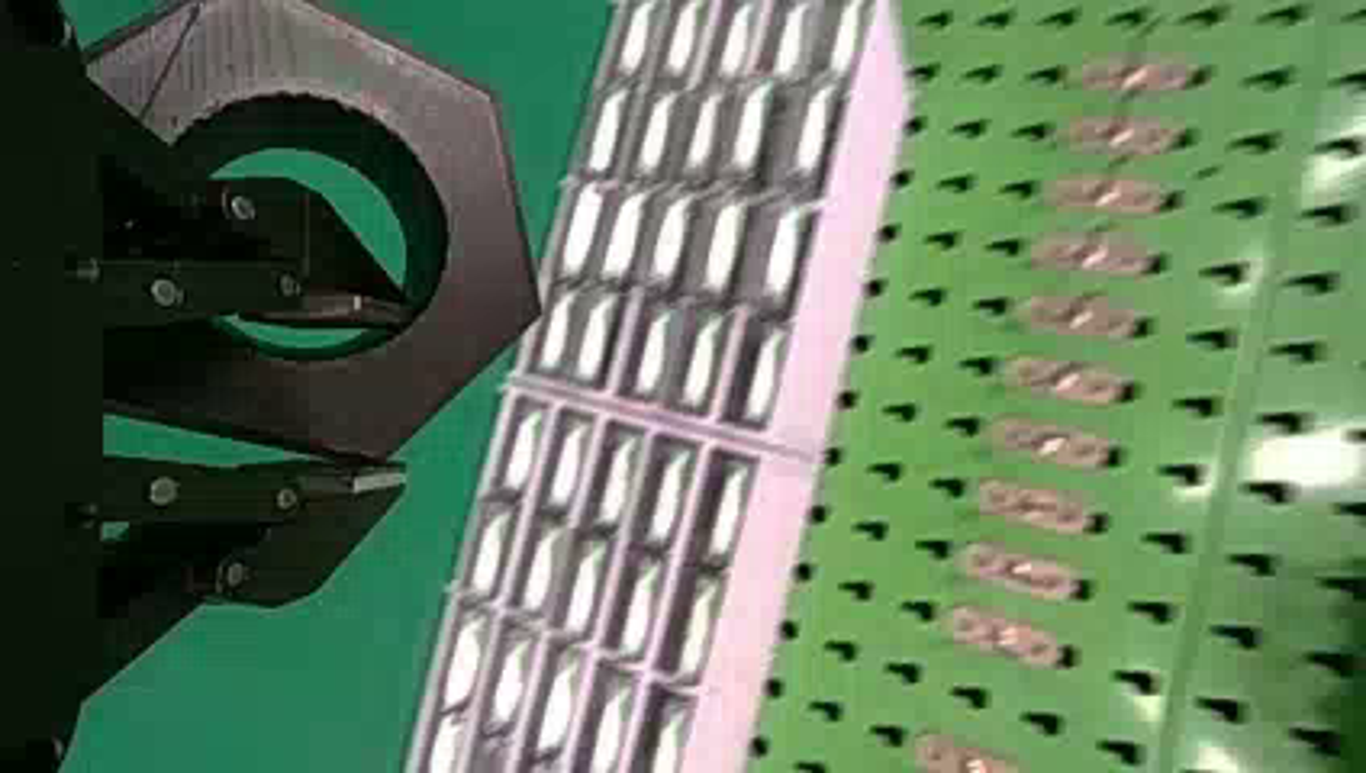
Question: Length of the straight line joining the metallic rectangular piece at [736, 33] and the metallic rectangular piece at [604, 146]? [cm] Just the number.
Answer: 12.7

